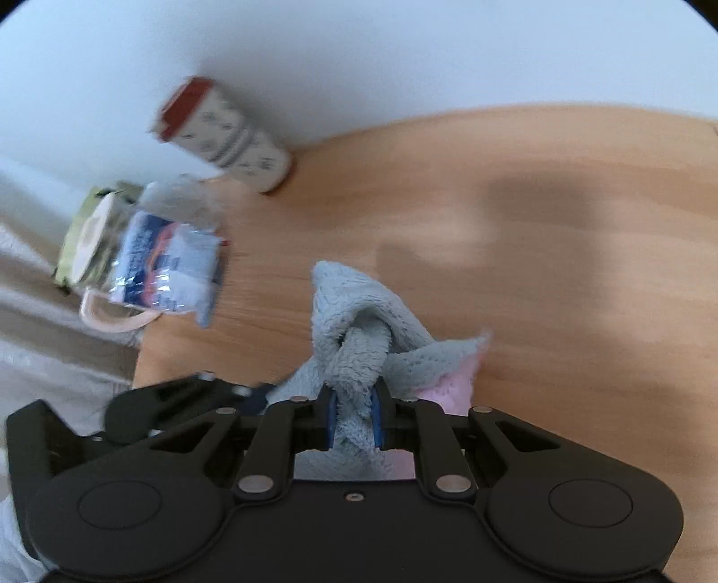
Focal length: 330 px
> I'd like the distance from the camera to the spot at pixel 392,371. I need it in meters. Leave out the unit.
0.134
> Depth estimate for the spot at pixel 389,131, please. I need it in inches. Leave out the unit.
12.7
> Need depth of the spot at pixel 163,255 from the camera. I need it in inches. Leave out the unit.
14.3
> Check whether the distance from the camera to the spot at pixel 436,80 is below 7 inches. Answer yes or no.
No
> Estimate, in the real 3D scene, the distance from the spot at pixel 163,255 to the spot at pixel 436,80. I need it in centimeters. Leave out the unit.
36.6
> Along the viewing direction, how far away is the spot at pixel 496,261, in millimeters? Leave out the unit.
225
